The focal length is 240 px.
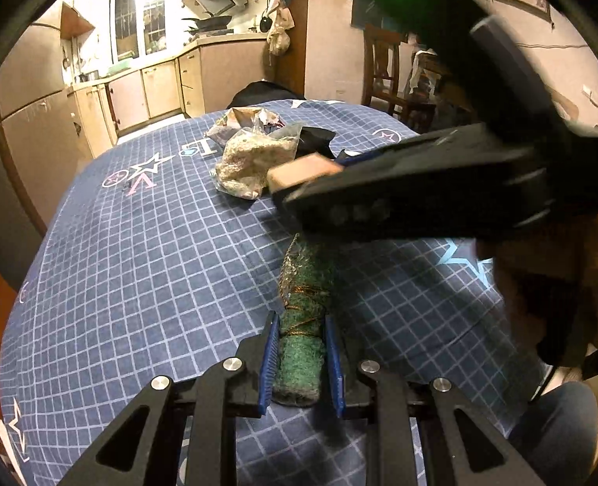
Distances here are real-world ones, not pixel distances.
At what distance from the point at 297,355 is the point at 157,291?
0.105m

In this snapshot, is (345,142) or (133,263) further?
(345,142)

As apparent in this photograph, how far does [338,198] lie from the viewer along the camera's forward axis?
0.085m

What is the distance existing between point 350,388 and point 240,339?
7.3 cm

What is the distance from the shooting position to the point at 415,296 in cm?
14.1

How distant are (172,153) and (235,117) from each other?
110 mm

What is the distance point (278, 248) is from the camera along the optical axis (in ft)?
0.548

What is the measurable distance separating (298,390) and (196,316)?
7.6 centimetres

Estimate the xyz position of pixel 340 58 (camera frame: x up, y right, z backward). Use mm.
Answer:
(1252, 271, -1256)

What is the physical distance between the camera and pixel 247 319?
0.425 ft

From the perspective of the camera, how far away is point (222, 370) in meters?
0.070

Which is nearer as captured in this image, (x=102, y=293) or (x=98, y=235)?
(x=102, y=293)

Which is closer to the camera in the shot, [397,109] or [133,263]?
[133,263]

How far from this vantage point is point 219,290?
14.2 centimetres

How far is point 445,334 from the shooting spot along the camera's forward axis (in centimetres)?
12.2

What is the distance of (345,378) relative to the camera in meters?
0.071

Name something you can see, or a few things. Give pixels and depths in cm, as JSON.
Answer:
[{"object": "blue checked tablecloth", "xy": [146, 266], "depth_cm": 15.3}]

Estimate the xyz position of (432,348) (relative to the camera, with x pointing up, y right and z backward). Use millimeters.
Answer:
(-61, 79, -117)
